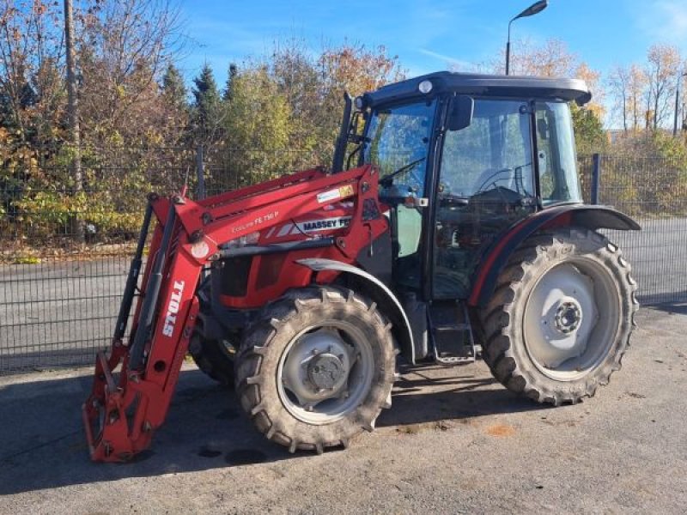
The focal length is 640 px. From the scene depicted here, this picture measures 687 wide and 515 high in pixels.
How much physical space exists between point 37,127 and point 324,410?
1412 centimetres

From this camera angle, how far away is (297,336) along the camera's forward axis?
4035 mm

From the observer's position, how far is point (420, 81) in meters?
4.70

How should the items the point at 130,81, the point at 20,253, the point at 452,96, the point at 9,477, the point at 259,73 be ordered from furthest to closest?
the point at 259,73
the point at 130,81
the point at 20,253
the point at 452,96
the point at 9,477

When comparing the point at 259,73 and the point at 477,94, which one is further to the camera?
the point at 259,73

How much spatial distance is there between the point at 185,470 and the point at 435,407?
2.01 metres

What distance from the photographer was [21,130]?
50.3ft

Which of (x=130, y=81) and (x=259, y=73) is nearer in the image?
(x=130, y=81)

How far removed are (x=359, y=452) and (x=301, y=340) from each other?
2.69ft

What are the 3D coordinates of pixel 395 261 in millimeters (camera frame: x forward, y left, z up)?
(4906, -396, -29)

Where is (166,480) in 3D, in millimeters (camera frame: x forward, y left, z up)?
(3811, 1049, -1319)

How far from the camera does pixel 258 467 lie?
398 centimetres

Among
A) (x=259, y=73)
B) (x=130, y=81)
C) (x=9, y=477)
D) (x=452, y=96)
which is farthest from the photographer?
(x=259, y=73)

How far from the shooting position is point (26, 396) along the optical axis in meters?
5.30

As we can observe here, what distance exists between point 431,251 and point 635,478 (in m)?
2.02

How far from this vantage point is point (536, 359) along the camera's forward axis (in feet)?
16.4

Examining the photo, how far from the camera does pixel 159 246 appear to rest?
14.8 ft

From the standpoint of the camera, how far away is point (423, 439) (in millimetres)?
4395

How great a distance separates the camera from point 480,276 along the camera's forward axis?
4785 millimetres

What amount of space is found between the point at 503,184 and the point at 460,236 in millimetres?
538

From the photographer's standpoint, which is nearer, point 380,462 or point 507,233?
point 380,462

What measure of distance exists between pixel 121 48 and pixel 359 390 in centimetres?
1526

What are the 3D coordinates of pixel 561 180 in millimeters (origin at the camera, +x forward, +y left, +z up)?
(5262, -1779, 628)
